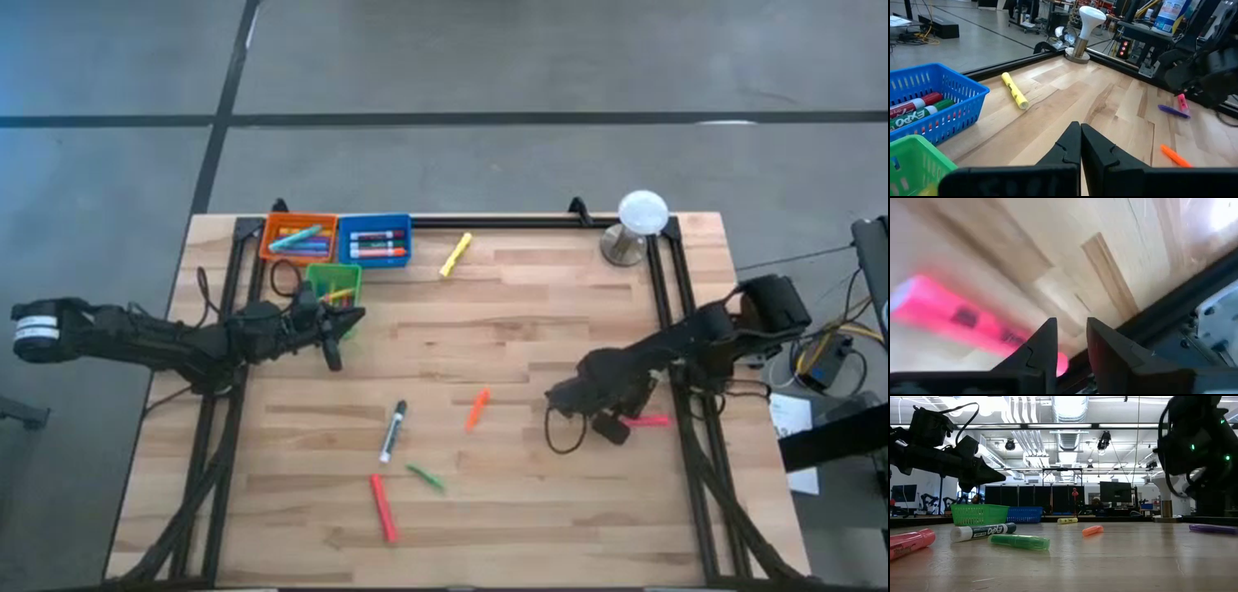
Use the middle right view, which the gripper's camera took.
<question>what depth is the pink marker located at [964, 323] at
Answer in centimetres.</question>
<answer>It's roughly 10.0 centimetres from the lens.</answer>
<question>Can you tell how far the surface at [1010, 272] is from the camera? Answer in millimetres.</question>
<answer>The camera is 93 millimetres from the surface at [1010, 272].</answer>
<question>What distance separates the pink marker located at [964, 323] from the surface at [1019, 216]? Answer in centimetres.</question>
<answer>5.9 centimetres</answer>
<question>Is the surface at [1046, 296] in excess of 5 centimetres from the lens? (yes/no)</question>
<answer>Yes.</answer>
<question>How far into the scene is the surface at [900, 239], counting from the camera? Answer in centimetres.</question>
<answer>6.7 centimetres.</answer>
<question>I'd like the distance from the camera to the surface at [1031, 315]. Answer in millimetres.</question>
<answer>Its depth is about 116 millimetres.</answer>
